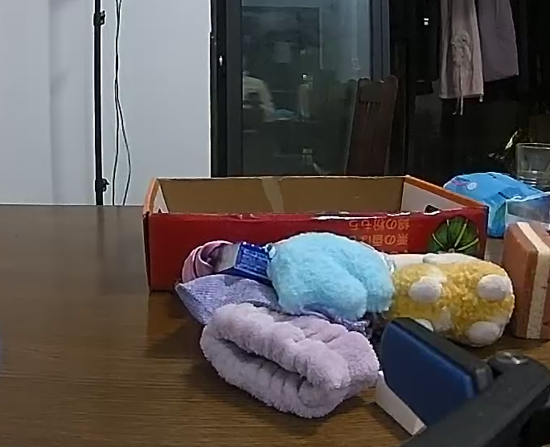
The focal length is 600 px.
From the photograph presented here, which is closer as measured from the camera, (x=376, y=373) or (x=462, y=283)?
(x=376, y=373)

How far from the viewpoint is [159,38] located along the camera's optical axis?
2.00m

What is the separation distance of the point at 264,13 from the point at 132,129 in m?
0.67

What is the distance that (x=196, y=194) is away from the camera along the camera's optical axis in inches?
28.58

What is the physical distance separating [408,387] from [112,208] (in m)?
0.79

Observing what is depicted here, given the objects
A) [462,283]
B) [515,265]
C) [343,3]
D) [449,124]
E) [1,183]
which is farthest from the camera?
[449,124]

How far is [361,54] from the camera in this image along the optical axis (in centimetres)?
225.1

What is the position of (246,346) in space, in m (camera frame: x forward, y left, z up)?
(0.340, 0.015, -0.071)

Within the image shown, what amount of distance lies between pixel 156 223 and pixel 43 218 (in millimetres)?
361

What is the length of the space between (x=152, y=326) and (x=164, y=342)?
0.096 feet

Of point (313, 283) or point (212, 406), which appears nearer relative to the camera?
point (212, 406)

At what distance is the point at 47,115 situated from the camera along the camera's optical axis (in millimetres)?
1982

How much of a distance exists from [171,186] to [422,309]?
41.0 centimetres

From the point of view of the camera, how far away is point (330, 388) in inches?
12.02

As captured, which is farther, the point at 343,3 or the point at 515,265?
the point at 343,3

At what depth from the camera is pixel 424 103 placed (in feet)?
11.90

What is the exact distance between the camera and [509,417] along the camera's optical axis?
84mm

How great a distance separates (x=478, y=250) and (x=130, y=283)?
33.0cm

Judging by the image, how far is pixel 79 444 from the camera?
10.99 inches

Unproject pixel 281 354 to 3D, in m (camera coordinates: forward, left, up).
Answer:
(0.323, -0.005, -0.071)

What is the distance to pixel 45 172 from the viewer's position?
1.99 m

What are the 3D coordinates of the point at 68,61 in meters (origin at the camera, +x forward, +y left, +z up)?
(1.980, 0.721, 0.570)

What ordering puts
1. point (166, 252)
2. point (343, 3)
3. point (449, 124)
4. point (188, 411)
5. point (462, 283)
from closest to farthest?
point (188, 411), point (462, 283), point (166, 252), point (343, 3), point (449, 124)
